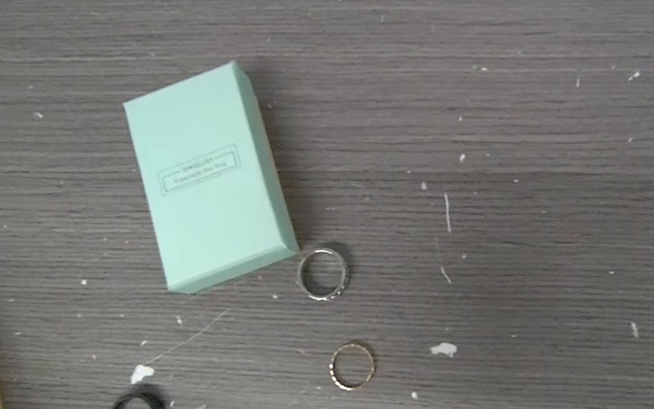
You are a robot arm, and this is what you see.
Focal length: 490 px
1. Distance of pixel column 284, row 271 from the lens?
Roughly 23.0 cm.
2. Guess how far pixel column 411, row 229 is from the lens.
I'd say 21.7 cm.
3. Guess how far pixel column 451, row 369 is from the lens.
Somewhere near 19.7 cm.
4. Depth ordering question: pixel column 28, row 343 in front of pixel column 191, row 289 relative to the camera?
No.
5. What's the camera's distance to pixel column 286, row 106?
24.9 cm, roughly.
